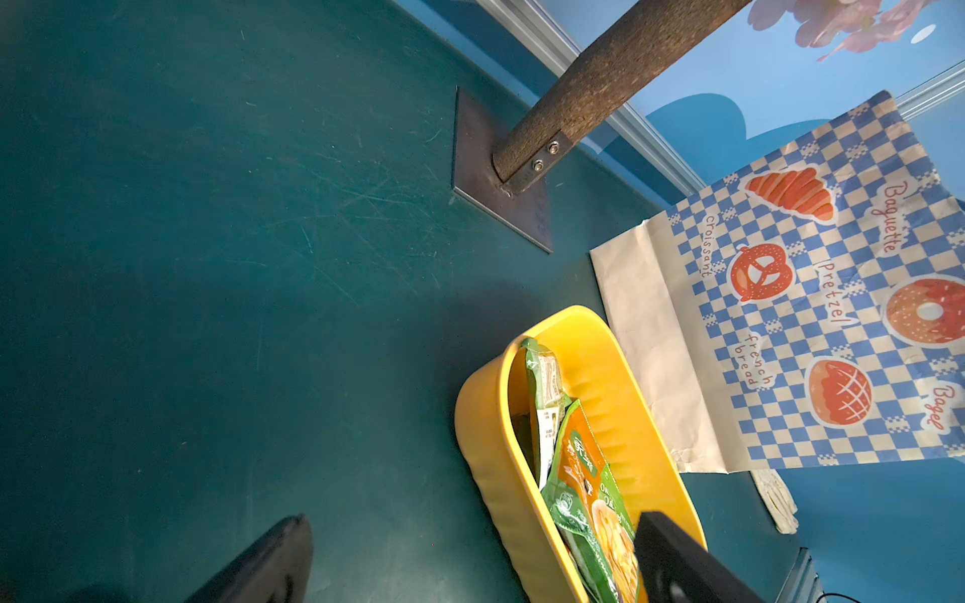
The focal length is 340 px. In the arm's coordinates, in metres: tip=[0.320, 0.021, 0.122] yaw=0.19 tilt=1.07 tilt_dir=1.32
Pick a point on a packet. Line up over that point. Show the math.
Packet: pixel (581, 495)
Spot straight below the gripper: (343, 505)
Error right in the picture ≈ 0.124 m
Error up in the picture ≈ 0.004 m
Picture right, in the arm's axes = (cos(yaw), sin(yaw)) = (cos(0.19), sin(0.19)) = (0.982, 0.189)
Picture up, in the arm's axes = (-sin(yaw), cos(yaw)) = (-0.189, 0.982)
Move = error right * picture right + error up * picture up = 0.124 * (0.982, 0.189) + 0.004 * (-0.189, 0.982) = (0.121, 0.027) m
New position = tip + move = (0.320, 0.021) + (0.121, 0.027) = (0.441, 0.048) m
Distance to move = sqrt(0.121^2 + 0.027^2) = 0.124 m
Already lined up (within 0.02 m)? 0.124 >= 0.02, so no
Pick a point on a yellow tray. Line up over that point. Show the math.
Yellow tray: pixel (574, 333)
Spot straight below the gripper: (343, 505)
Error right in the picture ≈ 0.150 m
Error up in the picture ≈ 0.113 m
Picture right, in the arm's axes = (cos(yaw), sin(yaw)) = (cos(0.19), sin(0.19)) = (0.982, 0.189)
Picture up, in the arm's axes = (-sin(yaw), cos(yaw)) = (-0.189, 0.982)
Move = error right * picture right + error up * picture up = 0.150 * (0.982, 0.189) + 0.113 * (-0.189, 0.982) = (0.126, 0.139) m
New position = tip + move = (0.320, 0.021) + (0.126, 0.139) = (0.446, 0.160) m
Distance to move = sqrt(0.126^2 + 0.139^2) = 0.188 m
Already lined up (within 0.02 m)? 0.188 >= 0.02, so no
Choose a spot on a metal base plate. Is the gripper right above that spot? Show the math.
Metal base plate: pixel (520, 210)
Spot straight below the gripper: (343, 505)
Error right in the picture ≈ 0.136 m
Error up in the picture ≈ 0.253 m
Picture right, in the arm's axes = (cos(yaw), sin(yaw)) = (cos(0.19), sin(0.19)) = (0.982, 0.189)
Picture up, in the arm's axes = (-sin(yaw), cos(yaw)) = (-0.189, 0.982)
Move = error right * picture right + error up * picture up = 0.136 * (0.982, 0.189) + 0.253 * (-0.189, 0.982) = (0.086, 0.274) m
New position = tip + move = (0.320, 0.021) + (0.086, 0.274) = (0.406, 0.295) m
Distance to move = sqrt(0.086^2 + 0.274^2) = 0.287 m
Lined up (within 0.02 m)? 0.287 >= 0.02, so no
